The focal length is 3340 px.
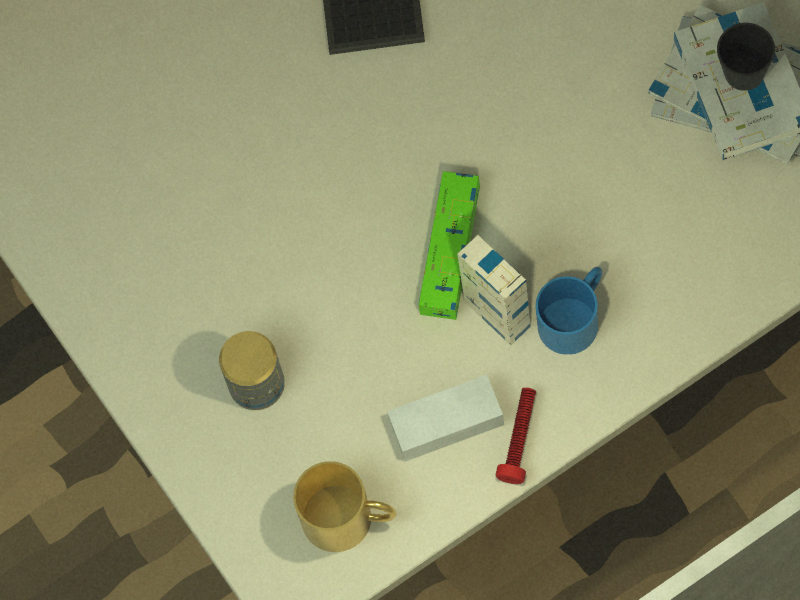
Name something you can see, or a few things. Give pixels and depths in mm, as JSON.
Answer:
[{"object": "box", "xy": [494, 289], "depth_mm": 4191}, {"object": "mug", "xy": [568, 313], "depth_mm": 4358}]

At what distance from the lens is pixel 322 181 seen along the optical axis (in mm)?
4450

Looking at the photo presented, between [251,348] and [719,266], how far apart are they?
62.7 centimetres

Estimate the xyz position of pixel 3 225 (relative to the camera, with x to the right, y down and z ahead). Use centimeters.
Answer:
(-53.0, -10.0, 446.0)

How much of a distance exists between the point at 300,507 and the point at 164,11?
74.7 cm

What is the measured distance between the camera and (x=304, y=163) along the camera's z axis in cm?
446.0

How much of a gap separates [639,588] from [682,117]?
848mm

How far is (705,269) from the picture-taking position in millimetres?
4370

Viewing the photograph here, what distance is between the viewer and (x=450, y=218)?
437.6 cm

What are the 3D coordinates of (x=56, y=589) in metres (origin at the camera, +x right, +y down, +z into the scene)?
(-0.516, 0.435, 5.013)

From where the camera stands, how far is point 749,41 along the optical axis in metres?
4.385

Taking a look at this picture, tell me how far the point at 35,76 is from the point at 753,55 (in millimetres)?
970

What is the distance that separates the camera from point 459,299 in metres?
4.372

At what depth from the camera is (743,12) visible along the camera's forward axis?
14.564ft

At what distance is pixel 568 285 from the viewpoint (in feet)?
14.166
